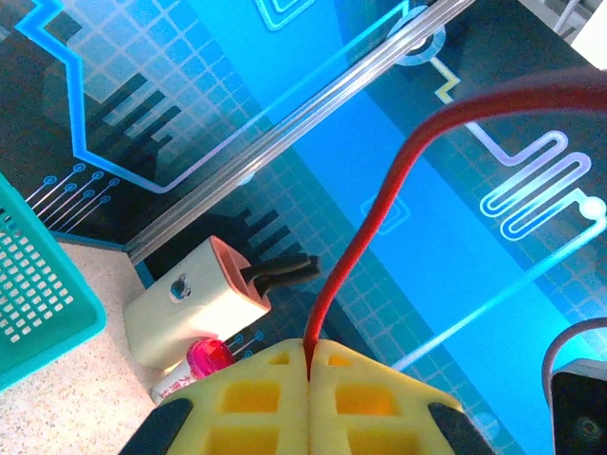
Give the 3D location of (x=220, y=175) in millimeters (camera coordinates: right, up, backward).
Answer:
(-174, 107, -776)

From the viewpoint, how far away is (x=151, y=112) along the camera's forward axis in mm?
550

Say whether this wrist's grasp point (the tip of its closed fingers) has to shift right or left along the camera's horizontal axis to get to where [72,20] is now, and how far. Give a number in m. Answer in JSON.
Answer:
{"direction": "left", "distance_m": 0.246}

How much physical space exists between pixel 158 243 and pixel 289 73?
44.8cm

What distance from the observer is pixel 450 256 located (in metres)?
0.673

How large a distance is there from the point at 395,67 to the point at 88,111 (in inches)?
22.54

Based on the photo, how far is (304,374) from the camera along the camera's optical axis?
73mm

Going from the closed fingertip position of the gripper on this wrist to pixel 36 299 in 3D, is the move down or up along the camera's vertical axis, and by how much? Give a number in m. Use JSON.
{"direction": "down", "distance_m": 0.048}

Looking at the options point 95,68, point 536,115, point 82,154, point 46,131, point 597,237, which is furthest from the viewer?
point 536,115

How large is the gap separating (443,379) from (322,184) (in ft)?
1.393

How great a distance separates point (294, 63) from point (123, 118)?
301mm

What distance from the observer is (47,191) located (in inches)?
21.73

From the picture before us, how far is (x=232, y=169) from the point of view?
77.3 centimetres

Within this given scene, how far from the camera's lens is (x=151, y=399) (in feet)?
1.811

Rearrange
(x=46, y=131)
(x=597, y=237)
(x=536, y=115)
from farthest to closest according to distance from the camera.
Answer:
1. (x=536, y=115)
2. (x=597, y=237)
3. (x=46, y=131)

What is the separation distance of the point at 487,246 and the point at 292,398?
26.86 inches

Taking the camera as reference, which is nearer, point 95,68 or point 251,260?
point 95,68

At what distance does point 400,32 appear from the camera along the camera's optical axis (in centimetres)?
73.7

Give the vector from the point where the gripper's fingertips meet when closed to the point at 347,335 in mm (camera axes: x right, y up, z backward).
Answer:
(82, -169, -601)

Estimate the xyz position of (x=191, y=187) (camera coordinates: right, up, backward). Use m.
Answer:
(-0.235, 0.083, -0.771)

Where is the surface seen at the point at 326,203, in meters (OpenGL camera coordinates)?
(0.047, 0.048, -0.745)

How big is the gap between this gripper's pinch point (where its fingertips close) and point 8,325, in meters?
0.462

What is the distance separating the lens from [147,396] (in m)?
0.551

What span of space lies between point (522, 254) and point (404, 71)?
16.55 inches

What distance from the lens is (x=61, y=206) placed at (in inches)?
23.35

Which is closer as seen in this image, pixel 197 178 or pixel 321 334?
pixel 321 334

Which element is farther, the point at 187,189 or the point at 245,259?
the point at 187,189
